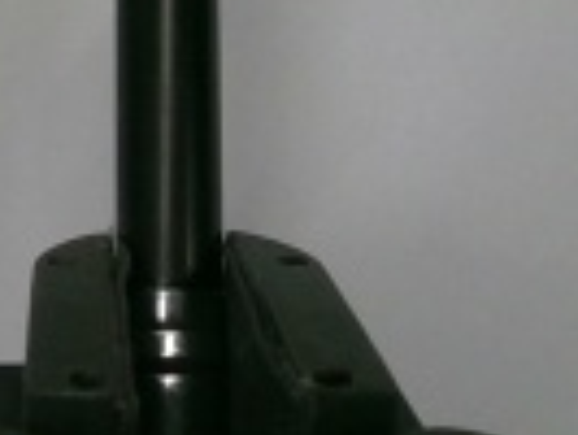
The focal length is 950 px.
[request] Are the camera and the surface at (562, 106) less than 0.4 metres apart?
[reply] Yep.
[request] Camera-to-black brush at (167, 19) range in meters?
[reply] The camera is 0.088 metres from the black brush at (167, 19).
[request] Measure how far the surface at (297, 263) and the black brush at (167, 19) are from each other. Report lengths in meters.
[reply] The distance is about 0.027 metres.
